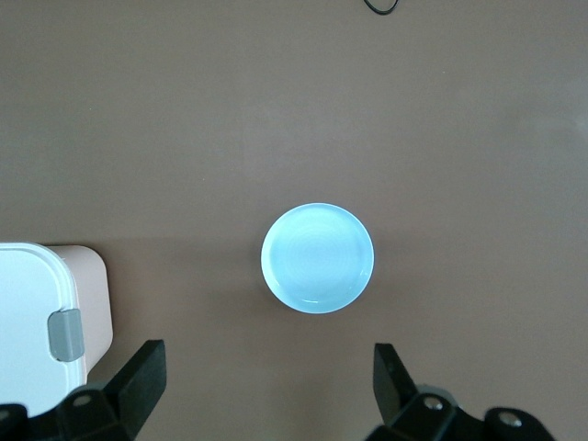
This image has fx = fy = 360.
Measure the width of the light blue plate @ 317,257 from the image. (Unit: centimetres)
18.6 cm or so.
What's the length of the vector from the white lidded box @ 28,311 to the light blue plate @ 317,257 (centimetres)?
Straight line: 40.2 cm.
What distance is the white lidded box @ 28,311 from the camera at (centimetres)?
It's 43.5 cm away.
